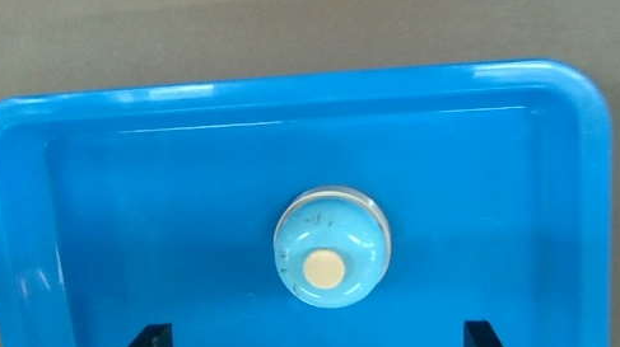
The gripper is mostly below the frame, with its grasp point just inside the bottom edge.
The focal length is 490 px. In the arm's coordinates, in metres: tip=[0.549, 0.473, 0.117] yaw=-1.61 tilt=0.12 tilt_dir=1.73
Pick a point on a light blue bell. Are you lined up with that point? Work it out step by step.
Light blue bell: pixel (331, 247)
Going straight down, the gripper lands at: (345, 252)
Gap right in the picture ≈ -0.006 m
Gap up in the picture ≈ 0.003 m
Picture right, in the arm's axes = (cos(yaw), sin(yaw)) = (cos(-1.61), sin(-1.61)) = (-0.039, -0.999)
Picture up, in the arm's axes = (-sin(yaw), cos(yaw)) = (0.999, -0.039)
Move = gap right · picture right + gap up · picture up = -0.006 · (-0.039, -0.999) + 0.003 · (0.999, -0.039) = (0.003, 0.006) m
Target = tip + move = (0.549, 0.473) + (0.003, 0.006) = (0.552, 0.479) m
Length of the move = √(0.003² + 0.006²) = 0.007 m
Lined up (within 0.02 m)? 0.007 < 0.02, so yes
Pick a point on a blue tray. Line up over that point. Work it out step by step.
Blue tray: pixel (285, 88)
Going straight down, the gripper lands at: (345, 252)
Gap right in the picture ≈ -0.029 m
Gap up in the picture ≈ 0.080 m
Picture right, in the arm's axes = (cos(yaw), sin(yaw)) = (cos(-1.61), sin(-1.61)) = (-0.039, -0.999)
Picture up, in the arm's axes = (-sin(yaw), cos(yaw)) = (0.999, -0.039)
Move = gap right · picture right + gap up · picture up = -0.029 · (-0.039, -0.999) + 0.080 · (0.999, -0.039) = (0.081, 0.026) m
Target = tip + move = (0.549, 0.473) + (0.081, 0.026) = (0.630, 0.499) m
Length of the move = √(0.081² + 0.026²) = 0.085 m
Lined up already (within 0.02 m)? 0.085 ≥ 0.02, so no
